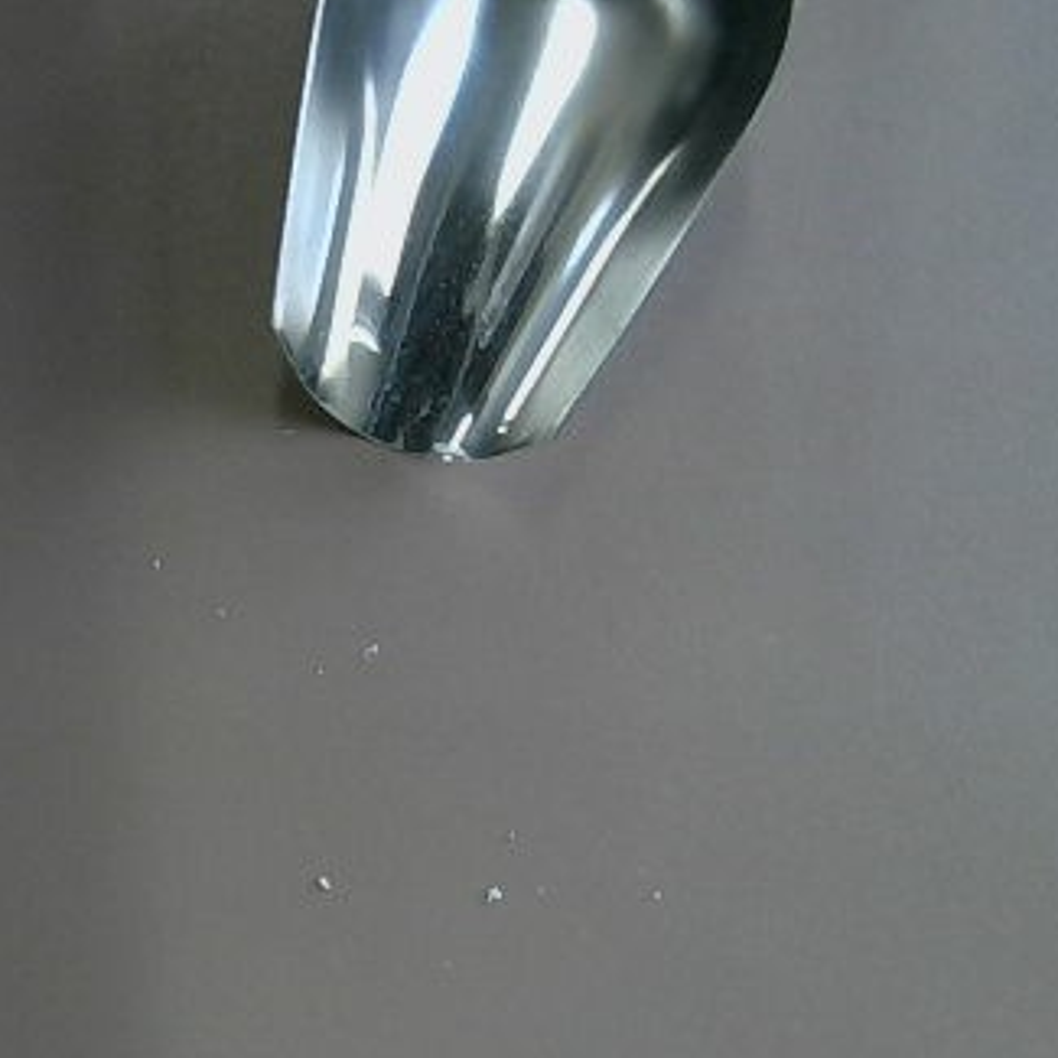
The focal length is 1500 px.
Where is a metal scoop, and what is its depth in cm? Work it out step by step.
Position in the image: (535, 138)
Endpoints: (302, 100), (716, 169)
Size in pixels = √((716 − 302)² + (169 − 100)²) = 420 px
Physical size ≈ 9.1 cm
Depth = focal length × physical size ÷ size in pixels = 1500 × 9.1 ÷ 420 = 32.5 cm
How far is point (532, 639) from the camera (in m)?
0.35
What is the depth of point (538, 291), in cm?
33.1
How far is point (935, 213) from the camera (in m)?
0.35
